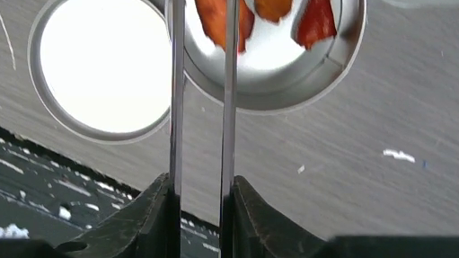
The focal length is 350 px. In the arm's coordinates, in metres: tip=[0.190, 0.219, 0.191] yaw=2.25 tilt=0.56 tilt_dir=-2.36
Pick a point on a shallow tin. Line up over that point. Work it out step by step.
Shallow tin: at (281, 76)
Spot straight below the gripper: (216, 99)
Gap right in the image ≈ 0.056 m
Gap up in the image ≈ 0.019 m
Image right, in the arm's axes = (cos(yaw), sin(yaw)) = (cos(2.25), sin(2.25)) = (-0.628, 0.778)
Image up, in the arm's axes = (-sin(yaw), cos(yaw)) = (-0.778, -0.628)
Move = gap right · image right + gap up · image up = 0.056 · (-0.628, 0.778) + 0.019 · (-0.778, -0.628) = (-0.050, 0.032) m
Target = tip + move = (0.190, 0.219) + (-0.050, 0.032) = (0.140, 0.251) m
Length of the move = √((-0.050)² + 0.032²) = 0.059 m
Lined up before moving (within 0.02 m)? 0.059 ≥ 0.02, so no
